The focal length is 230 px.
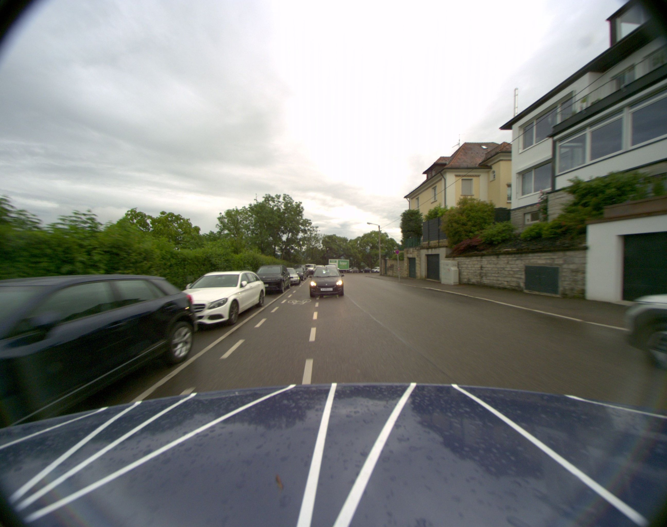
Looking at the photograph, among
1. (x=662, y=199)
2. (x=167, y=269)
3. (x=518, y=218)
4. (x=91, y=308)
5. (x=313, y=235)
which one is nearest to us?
(x=91, y=308)

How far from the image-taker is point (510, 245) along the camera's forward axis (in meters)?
12.3

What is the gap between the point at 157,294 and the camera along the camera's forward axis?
3780 millimetres

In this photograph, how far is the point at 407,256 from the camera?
82.7 ft

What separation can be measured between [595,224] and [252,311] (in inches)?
482

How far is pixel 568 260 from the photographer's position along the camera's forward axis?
8.73 meters

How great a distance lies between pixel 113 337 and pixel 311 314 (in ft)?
18.4

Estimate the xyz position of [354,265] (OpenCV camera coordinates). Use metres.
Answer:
(6.30, -0.30, 74.62)

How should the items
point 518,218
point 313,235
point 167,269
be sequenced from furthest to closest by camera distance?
point 313,235 → point 518,218 → point 167,269

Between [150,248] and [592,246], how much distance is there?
1510 cm

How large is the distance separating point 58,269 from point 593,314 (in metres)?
14.5

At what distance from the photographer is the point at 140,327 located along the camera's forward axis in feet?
10.3

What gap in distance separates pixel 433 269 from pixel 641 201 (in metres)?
12.9

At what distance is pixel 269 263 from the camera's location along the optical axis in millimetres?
25747

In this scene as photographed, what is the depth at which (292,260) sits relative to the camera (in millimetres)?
44136

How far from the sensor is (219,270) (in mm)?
13839

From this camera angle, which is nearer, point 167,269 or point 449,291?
point 167,269

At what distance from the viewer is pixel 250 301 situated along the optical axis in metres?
7.80

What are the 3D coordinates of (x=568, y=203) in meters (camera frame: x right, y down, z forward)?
(9.87, -2.62, 9.88)

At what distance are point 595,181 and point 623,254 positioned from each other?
3870 mm

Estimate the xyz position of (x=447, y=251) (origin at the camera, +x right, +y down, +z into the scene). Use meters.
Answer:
(8.34, -1.12, 17.42)

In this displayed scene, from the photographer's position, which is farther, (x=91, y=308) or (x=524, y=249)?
(x=524, y=249)

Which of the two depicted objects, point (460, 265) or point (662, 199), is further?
point (460, 265)
